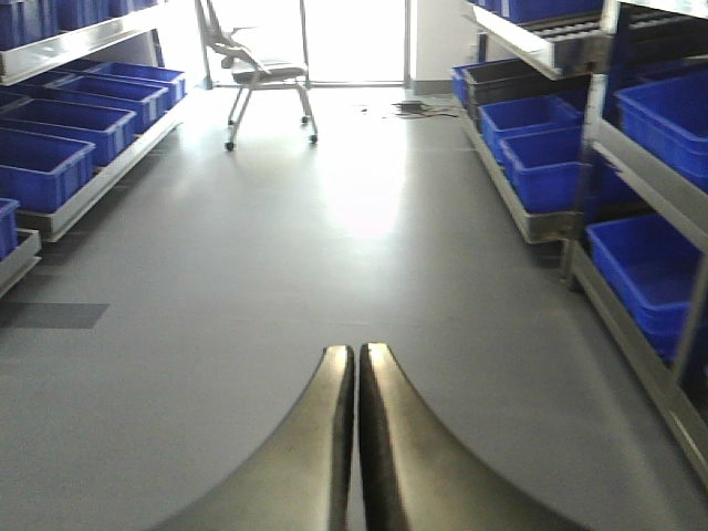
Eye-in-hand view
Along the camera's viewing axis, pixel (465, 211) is 2.39 m out.
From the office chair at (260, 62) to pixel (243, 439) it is 2.50 m.
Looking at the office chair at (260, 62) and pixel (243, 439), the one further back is the office chair at (260, 62).
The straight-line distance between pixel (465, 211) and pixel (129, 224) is 1.47 m.
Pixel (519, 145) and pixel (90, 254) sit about 1.73 m from each other.
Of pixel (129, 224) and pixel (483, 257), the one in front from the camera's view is pixel (483, 257).
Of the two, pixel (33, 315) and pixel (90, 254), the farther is pixel (90, 254).
